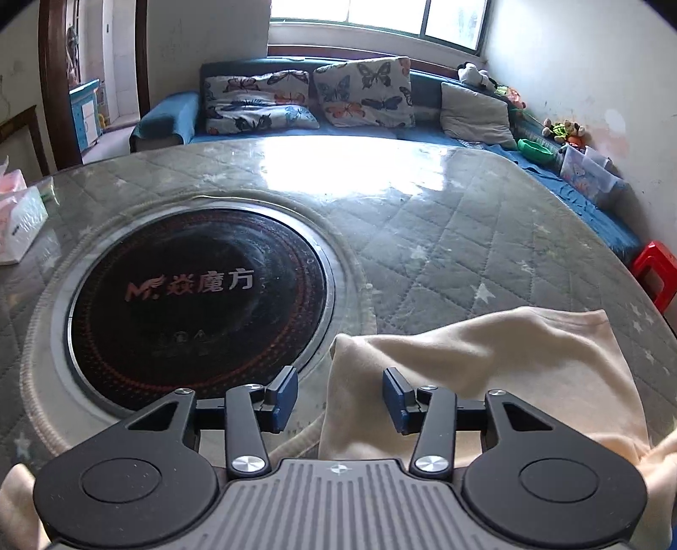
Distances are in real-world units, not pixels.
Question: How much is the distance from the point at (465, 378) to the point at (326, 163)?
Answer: around 34.3 centimeters

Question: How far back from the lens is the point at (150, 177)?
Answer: around 35.2 centimeters

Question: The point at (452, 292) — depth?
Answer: around 25.8 centimeters

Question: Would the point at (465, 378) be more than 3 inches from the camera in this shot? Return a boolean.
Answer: true

